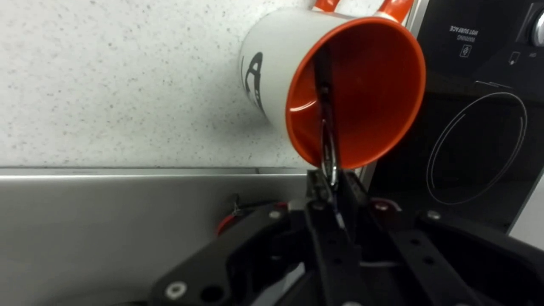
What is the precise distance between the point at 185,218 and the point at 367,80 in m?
0.172

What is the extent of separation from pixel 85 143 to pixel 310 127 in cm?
15.7

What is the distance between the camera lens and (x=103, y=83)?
206mm

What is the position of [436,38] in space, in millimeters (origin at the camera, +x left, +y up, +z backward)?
(-143, 101, -274)

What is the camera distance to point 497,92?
32.6cm

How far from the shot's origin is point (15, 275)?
225 mm

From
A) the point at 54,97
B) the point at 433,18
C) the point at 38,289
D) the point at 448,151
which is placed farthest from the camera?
the point at 448,151

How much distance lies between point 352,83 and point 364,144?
0.047 metres

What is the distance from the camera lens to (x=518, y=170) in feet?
1.301

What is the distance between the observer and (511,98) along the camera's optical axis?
1.105 ft

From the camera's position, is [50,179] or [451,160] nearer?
[50,179]

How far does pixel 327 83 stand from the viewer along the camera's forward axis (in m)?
0.180

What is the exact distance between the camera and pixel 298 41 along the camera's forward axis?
155mm

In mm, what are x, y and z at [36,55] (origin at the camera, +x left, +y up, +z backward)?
(142, 59, -188)

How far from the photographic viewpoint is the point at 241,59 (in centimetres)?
22.2

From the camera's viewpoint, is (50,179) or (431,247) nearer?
(431,247)

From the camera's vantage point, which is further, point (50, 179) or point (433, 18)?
point (433, 18)

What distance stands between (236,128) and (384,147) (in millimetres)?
119

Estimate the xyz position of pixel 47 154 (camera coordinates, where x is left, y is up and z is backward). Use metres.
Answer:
(0.154, 0.000, -0.213)

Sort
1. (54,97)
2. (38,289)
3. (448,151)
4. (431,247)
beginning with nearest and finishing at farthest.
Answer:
(431,247) < (54,97) < (38,289) < (448,151)

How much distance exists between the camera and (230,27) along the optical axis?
0.217 meters

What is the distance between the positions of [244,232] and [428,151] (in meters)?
0.279

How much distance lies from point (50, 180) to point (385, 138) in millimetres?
215
